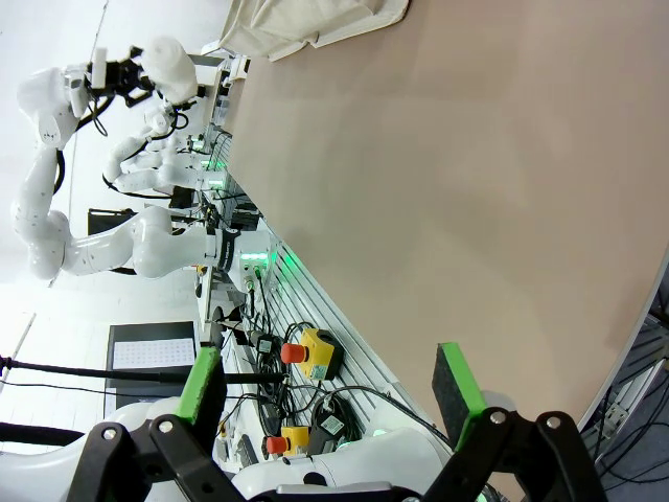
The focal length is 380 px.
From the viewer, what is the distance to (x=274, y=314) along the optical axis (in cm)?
104.1

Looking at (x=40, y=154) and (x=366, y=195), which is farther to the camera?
(x=40, y=154)

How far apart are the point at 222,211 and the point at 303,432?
1.637 metres

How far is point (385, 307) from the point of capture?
1.106 ft

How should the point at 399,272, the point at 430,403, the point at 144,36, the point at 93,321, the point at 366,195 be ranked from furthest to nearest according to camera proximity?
the point at 144,36
the point at 93,321
the point at 366,195
the point at 399,272
the point at 430,403

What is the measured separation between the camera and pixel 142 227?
901 mm

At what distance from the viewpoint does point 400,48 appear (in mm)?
347

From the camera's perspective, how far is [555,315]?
18.7 cm

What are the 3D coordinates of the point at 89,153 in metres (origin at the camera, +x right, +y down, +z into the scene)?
(-3.706, -1.584, 4.719)

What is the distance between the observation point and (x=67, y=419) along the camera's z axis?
2366mm

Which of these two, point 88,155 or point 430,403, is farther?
point 88,155

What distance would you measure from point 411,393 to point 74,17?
6627 millimetres

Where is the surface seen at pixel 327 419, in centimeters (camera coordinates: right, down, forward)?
(-1.3, 27.9, 61.6)

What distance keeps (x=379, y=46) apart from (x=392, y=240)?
0.228 m

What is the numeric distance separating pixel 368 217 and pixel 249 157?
0.607 metres

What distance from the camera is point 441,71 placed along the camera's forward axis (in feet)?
0.946

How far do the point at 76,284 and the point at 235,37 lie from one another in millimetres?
4576

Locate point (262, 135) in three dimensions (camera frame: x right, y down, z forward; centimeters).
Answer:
(-16.1, -27.4, 80.4)

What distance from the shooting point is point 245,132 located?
992mm

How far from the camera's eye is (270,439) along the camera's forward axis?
731 millimetres

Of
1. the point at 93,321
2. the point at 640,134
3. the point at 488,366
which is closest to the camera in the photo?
the point at 640,134

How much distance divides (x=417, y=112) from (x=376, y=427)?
18.14 inches

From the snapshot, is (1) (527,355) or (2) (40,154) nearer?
(1) (527,355)
